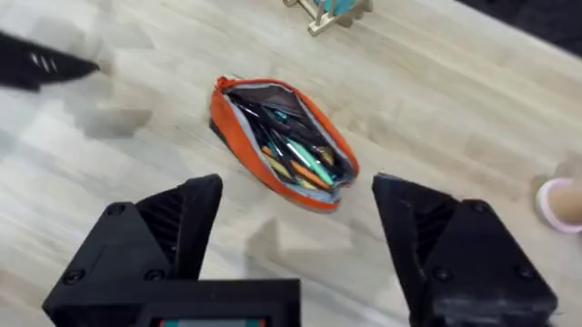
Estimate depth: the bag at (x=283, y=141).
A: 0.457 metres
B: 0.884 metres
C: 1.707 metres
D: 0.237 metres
A: 0.457 metres
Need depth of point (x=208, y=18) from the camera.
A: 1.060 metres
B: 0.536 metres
B: 0.536 metres
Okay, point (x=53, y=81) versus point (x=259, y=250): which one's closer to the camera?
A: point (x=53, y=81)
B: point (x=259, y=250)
A: point (x=53, y=81)
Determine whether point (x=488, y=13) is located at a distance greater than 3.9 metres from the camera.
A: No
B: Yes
A: No
